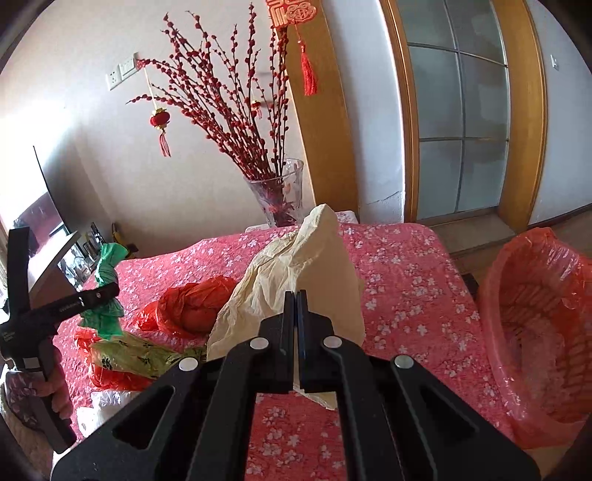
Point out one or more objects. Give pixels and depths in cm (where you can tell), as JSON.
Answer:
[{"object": "yellow-green bag", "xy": [140, 355], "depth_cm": 16.2}, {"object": "red flowered tablecloth", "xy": [399, 281], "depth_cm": 21.9}, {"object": "crumpled beige paper bag", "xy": [303, 266], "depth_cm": 13.1}, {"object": "red bag", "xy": [537, 333]}, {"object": "glass door", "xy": [459, 121]}]

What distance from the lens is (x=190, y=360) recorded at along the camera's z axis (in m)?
0.065

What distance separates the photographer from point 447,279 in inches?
8.14

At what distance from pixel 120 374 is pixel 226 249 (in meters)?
0.220

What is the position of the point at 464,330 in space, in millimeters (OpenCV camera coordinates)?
(156, 83, 156)

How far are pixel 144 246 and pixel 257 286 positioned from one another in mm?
1132

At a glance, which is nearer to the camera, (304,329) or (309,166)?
(304,329)

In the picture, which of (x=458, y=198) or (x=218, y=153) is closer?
(x=218, y=153)

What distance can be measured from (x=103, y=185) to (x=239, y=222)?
0.723 metres

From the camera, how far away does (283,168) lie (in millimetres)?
517

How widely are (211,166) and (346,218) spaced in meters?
0.515

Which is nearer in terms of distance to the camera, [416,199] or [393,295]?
[393,295]

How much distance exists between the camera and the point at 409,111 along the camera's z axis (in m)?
0.618

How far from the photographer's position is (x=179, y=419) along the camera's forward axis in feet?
0.133

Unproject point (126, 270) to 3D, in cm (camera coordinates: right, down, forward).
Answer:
(-33.1, 5.8, 35.6)

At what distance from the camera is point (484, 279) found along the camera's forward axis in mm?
182

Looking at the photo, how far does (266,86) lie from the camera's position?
604mm

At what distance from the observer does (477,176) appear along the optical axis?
1056mm
